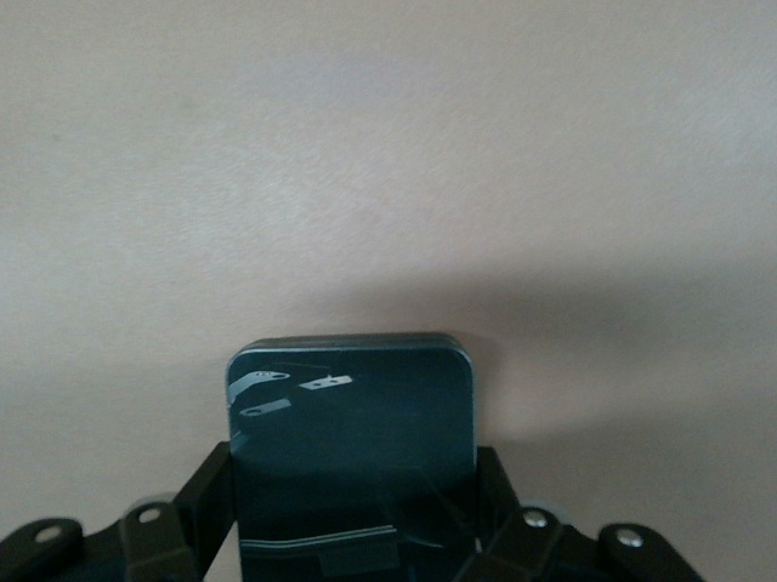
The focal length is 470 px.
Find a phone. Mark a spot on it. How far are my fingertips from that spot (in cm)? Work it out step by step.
Where the fingertips would meet: pixel (360, 463), depth ≈ 16.4 cm
Phone: pixel (352, 427), depth ≈ 13.6 cm
Ahead = object depth - fingertip depth = 13.6 - 16.4 = -2.8 cm
Right of the fingertips ≈ 0.0 cm
Down from the fingertips ≈ -2.1 cm
Distance = √(ahead² + right² + down²) = √((-2.8)² + 0.0² + (-2.1)²) = 3.5 cm
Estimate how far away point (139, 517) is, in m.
0.11
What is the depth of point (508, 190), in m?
0.15
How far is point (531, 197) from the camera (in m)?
0.15
